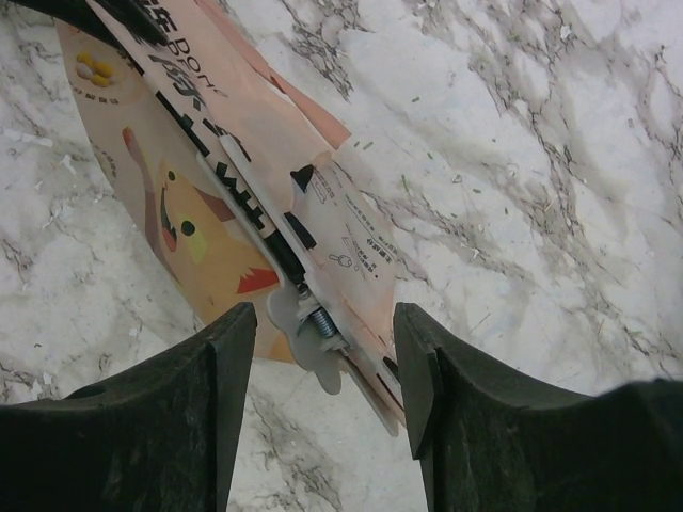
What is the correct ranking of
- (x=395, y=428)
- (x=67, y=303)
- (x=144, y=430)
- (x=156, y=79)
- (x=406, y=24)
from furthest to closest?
(x=406, y=24)
(x=67, y=303)
(x=395, y=428)
(x=156, y=79)
(x=144, y=430)

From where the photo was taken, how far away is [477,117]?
326 millimetres

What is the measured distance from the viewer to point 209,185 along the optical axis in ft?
0.582

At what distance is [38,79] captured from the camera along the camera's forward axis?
0.991ft

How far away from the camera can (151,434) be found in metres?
0.066

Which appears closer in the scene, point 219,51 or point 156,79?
point 156,79

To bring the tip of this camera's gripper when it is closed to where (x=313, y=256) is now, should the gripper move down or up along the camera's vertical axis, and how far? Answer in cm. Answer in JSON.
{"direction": "up", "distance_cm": 1.9}

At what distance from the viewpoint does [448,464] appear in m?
0.082

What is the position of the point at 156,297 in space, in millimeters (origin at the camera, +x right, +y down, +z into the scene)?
(-136, 28, 303)

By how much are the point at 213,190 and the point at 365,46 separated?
20.9 centimetres

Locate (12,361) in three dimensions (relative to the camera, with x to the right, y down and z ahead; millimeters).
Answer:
(-235, 73, 295)

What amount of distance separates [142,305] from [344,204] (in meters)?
0.180

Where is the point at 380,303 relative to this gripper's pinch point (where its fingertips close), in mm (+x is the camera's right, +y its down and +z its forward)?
(26, 5, 69)

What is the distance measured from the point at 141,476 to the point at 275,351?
14.3 cm

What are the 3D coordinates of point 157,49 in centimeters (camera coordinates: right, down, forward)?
(-6.7, -7.5, 14.9)

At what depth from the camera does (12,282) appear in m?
0.296

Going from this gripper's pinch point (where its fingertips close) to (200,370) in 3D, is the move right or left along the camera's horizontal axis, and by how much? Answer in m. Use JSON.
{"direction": "left", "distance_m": 0.024}

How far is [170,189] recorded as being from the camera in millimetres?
191

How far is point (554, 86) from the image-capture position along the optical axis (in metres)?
0.332

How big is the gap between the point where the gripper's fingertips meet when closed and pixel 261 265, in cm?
5.0

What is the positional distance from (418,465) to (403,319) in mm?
41

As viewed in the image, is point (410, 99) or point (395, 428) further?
point (410, 99)

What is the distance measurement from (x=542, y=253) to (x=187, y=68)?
28.0 centimetres

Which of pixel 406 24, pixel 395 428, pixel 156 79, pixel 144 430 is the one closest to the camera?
pixel 144 430

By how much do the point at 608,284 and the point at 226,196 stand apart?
312 mm

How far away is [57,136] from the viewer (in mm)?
302

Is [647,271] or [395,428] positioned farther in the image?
[647,271]
